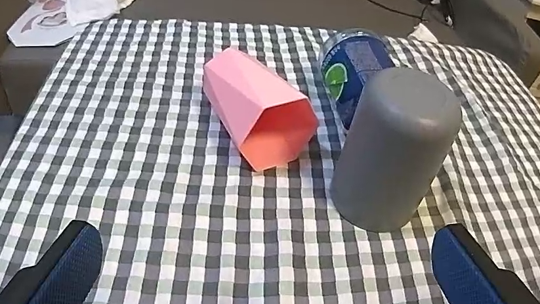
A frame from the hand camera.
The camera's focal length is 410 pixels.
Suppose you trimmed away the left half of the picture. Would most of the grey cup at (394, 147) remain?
Yes
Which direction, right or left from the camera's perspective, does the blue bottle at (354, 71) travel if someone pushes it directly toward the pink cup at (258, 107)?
Left
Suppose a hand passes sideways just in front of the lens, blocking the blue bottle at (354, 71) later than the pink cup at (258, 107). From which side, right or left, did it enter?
Left
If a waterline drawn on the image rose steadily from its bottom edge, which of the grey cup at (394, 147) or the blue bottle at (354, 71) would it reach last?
The blue bottle
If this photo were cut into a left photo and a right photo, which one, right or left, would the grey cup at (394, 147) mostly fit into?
Right
